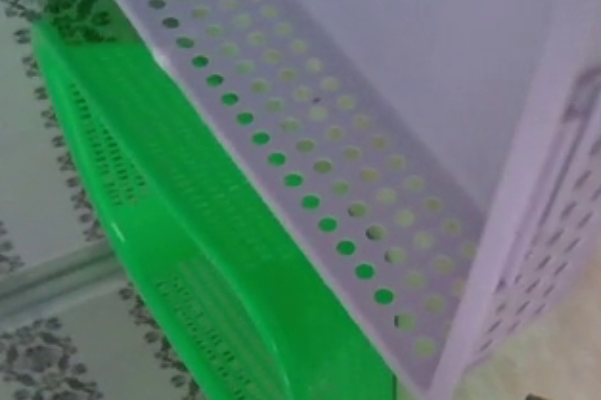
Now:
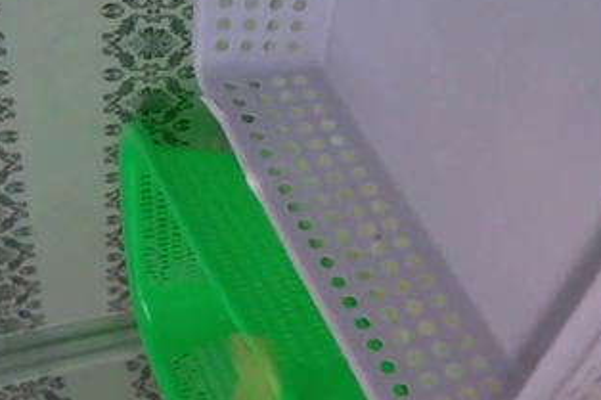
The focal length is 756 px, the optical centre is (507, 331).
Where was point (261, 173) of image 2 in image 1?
[169, 46]
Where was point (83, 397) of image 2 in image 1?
[81, 334]
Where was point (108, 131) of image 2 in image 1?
[19, 38]
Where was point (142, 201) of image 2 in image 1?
[80, 114]
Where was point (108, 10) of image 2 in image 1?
out of view
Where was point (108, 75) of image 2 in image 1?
out of view
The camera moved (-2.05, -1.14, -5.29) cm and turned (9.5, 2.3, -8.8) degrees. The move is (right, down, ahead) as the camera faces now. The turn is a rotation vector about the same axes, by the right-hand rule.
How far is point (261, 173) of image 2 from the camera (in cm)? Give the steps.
Match in image 1: (169, 46)
Lens distortion: small
With the camera's turn undone = (169, 46) rotated by (-9.5, -2.3, 8.8) degrees = (188, 130)
Shift in x = 188 − 261 = -73 px
Pixels from centre = 188 − 507 = -319 px
Depth = (focal length × move right − pixels from centre × move ahead) ÷ shift = (756 × (-2.05) − (-319) × (-5.29)) ÷ (-73) = (-1549.8 − 1687.51) ÷ (-73) = -3237.31 ÷ (-73) = 44.3 cm
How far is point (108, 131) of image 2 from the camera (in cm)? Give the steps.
Match in image 1: (19, 38)
Lens distortion: too large to triangulate
Estimated depth ≈ 62.9 cm
